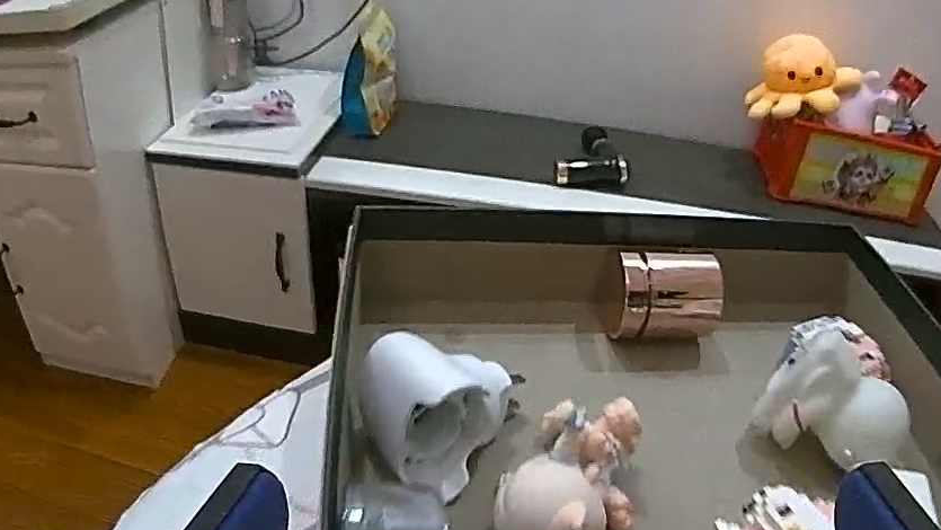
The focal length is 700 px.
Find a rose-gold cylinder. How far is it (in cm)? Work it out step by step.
Pixel: (668, 296)
Edge pixels: (666, 253), (666, 339)
Size in the image = 339 - 253 = 86 px
Real size ≈ 4.3 cm
Depth = focal length * real size / size in the image = 700 * 4.3 / 86 = 35.0 cm
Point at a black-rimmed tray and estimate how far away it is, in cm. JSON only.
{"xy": [336, 434], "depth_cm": 21.9}
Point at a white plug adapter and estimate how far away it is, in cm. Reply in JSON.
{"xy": [426, 412], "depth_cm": 25.0}
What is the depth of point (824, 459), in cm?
29.9
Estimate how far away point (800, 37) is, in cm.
114.1
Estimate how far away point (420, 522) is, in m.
0.191
